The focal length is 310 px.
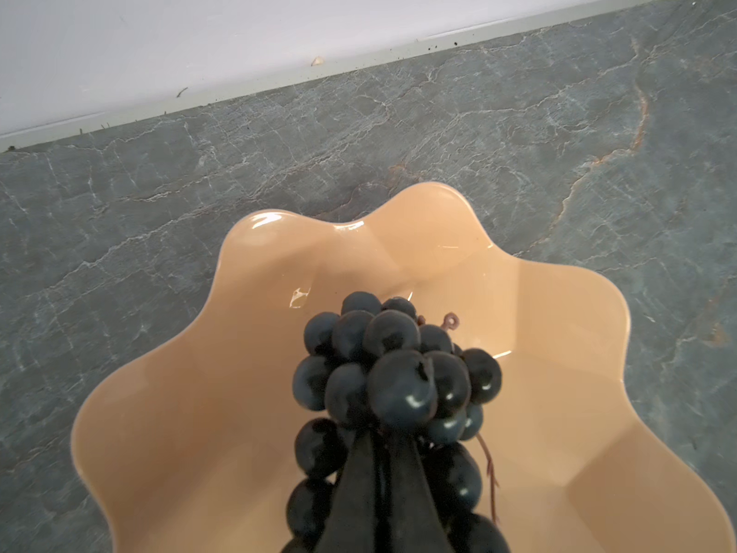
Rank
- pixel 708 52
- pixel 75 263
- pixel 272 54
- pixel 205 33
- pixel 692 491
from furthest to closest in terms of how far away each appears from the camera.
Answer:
pixel 708 52, pixel 272 54, pixel 205 33, pixel 75 263, pixel 692 491

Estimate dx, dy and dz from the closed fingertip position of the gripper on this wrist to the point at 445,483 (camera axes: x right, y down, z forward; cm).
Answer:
(1.9, -0.1, -1.5)

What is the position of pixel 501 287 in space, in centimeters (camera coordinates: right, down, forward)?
(7.5, 0.6, 17.4)

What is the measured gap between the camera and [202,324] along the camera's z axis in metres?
0.15

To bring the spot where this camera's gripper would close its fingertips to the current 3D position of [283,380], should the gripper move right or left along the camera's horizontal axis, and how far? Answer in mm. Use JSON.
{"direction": "left", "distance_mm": 48}

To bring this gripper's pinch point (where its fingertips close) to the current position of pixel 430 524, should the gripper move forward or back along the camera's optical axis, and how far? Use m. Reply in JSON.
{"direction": "back", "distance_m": 0.033}

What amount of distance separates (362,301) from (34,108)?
31.6cm

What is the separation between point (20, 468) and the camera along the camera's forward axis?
0.571ft

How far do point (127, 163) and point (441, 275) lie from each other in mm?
246

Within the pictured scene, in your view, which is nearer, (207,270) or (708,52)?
(207,270)

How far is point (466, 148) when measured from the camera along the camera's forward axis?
0.26 meters

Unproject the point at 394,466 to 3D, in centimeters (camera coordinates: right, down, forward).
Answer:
(0.7, 4.3, 7.7)

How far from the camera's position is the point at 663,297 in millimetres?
225

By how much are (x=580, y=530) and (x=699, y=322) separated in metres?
0.18

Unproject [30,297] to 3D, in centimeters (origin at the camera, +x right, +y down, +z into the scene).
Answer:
(-21.7, 1.3, 20.3)

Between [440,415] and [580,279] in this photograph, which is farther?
[580,279]

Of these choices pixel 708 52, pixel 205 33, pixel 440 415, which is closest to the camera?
pixel 440 415

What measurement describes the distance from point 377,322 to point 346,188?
0.550 ft

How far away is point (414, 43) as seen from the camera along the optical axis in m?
0.30

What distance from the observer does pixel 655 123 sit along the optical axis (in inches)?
11.05

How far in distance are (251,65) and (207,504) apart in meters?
0.30

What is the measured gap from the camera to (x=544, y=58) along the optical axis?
0.985ft

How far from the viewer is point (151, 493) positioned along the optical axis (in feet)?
0.44

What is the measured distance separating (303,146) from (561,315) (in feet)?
0.70

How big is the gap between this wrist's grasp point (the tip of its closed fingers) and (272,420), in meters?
0.10

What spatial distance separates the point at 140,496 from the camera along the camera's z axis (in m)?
0.13

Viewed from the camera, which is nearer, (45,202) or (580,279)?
(580,279)
